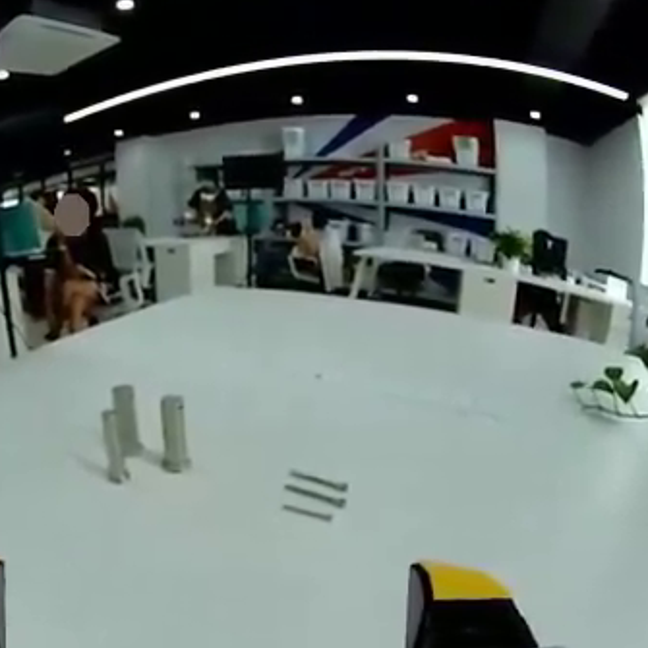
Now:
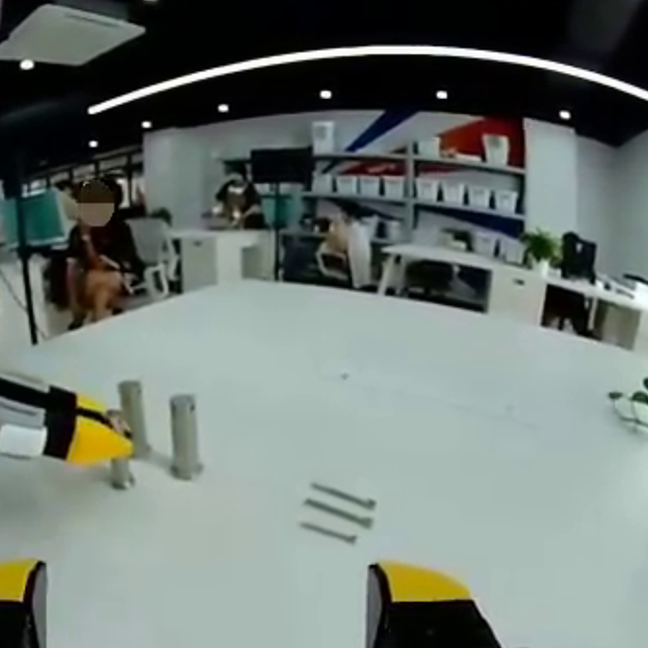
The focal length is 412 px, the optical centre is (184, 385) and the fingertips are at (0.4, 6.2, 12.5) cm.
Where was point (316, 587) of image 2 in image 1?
[299, 569]
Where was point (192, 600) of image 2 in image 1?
[189, 576]
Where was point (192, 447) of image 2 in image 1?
[181, 443]
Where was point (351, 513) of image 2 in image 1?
[326, 495]
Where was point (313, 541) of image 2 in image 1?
[294, 523]
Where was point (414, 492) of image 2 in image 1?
[390, 479]
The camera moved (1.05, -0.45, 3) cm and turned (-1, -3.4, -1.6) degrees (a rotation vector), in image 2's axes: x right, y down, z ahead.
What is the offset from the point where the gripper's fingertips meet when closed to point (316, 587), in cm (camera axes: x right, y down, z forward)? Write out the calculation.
In image 1: (299, 569)
Lens distortion: too large to triangulate
Depth by eye: about 20.8 cm
Right of the camera: about 7.6 cm
Down from the camera: about 11.6 cm
From the fingertips = (right, down, depth) - fingertips = (7.6, 11.6, 20.8) - (0.4, 6.2, 12.5) = (7.2, 5.4, 8.3) cm
Between the fingers? no
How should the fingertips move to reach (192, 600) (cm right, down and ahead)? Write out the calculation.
In image 1: (189, 576)
Lens distortion: too large to triangulate
Depth by eye: about 20.7 cm
Right of the camera: about 0.4 cm
Down from the camera: about 12.0 cm
From the fingertips = (right, down, depth) - fingertips = (0.4, 12.0, 20.7) - (0.4, 6.2, 12.5) = (0.0, 5.8, 8.2) cm
Between the fingers? no
